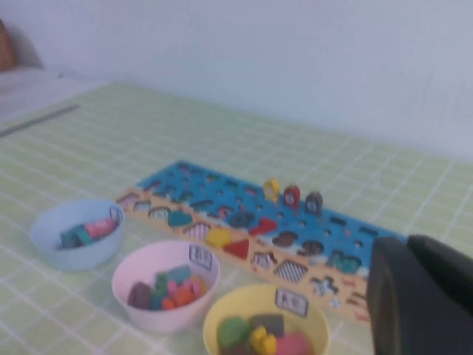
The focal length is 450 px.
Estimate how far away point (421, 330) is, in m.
0.071
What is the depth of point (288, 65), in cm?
91.5
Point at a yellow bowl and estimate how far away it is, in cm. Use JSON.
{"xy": [248, 301], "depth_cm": 48.6}
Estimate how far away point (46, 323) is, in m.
0.511
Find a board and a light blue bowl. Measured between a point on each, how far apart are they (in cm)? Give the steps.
Board: at (307, 253), depth ~ 58.9 cm
Light blue bowl: at (69, 214), depth ~ 64.7 cm
Gap across the image ~ 33.6 cm
Depth gap = 64.7 - 58.9 = 5.8 cm
Total distance = sqrt(gap across the image**2 + depth gap**2) = sqrt(33.6**2 + 5.8**2) = 34.1 cm
